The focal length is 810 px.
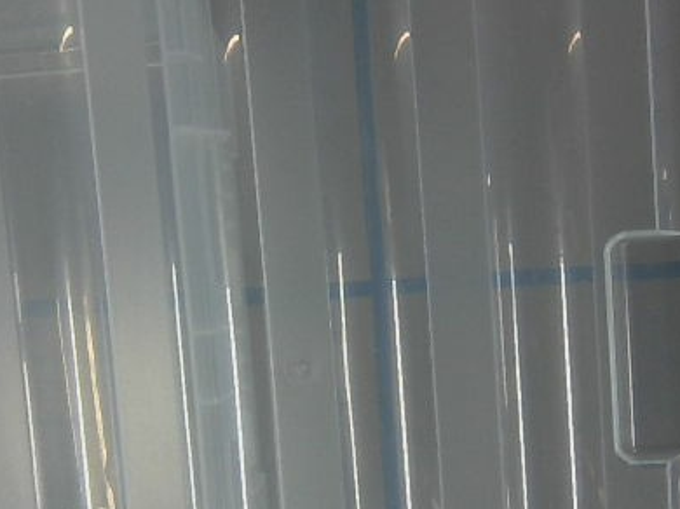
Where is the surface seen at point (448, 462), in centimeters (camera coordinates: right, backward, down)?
(6.6, -48.4, 12.6)

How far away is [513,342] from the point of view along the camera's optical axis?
0.477 m

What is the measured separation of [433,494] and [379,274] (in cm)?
13.8

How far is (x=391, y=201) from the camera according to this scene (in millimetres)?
480

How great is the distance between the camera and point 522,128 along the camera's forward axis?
470mm

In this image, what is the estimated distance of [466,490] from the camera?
484mm

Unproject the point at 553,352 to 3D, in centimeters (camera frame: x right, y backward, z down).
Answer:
(12.7, -47.4, 5.9)

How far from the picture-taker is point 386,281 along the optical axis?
0.483 m

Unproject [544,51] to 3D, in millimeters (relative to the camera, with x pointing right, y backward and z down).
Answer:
(119, -466, -118)

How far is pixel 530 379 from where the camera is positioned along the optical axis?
47.6 cm

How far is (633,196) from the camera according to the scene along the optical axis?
46.4 centimetres

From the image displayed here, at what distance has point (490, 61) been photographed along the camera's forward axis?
46.9 centimetres

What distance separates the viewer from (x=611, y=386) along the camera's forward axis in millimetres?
471
